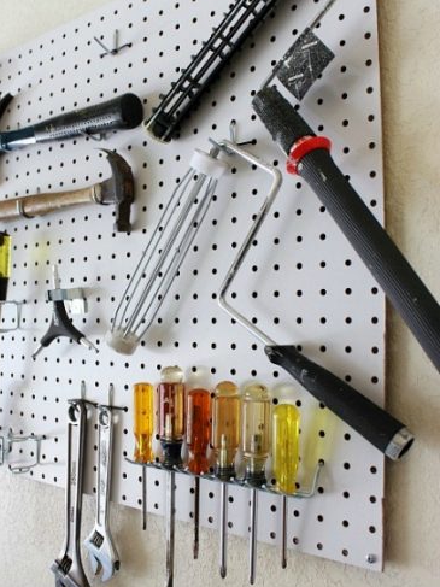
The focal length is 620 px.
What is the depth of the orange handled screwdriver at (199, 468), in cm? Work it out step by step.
Edge pixels: (197, 387), (197, 557)
True span across the view ≈ 21.4 cm
Apparent span = 557 - 387 = 170 px
Depth = focal length × true span / apparent span = 620 × 21.4 / 170 = 78.0 cm
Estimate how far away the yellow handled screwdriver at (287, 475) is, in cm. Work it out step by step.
Edge pixels: (288, 402), (283, 568)
True span across the view ≈ 18.9 cm
Apparent span = √((288 - 283)² + (568 - 402)²) = 166 px
Depth = focal length × true span / apparent span = 620 × 18.9 / 166 = 70.6 cm
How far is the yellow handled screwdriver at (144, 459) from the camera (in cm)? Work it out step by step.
Edge pixels: (144, 382), (144, 530)
True span across the view ≈ 19.9 cm
Apparent span = 530 - 382 = 148 px
Depth = focal length × true span / apparent span = 620 × 19.9 / 148 = 83.4 cm
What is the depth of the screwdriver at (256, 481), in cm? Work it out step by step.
Edge pixels: (255, 383), (254, 583)
True span across the view ≈ 23.5 cm
Apparent span = √((255 - 254)² + (583 - 383)²) = 200 px
Depth = focal length × true span / apparent span = 620 × 23.5 / 200 = 72.8 cm
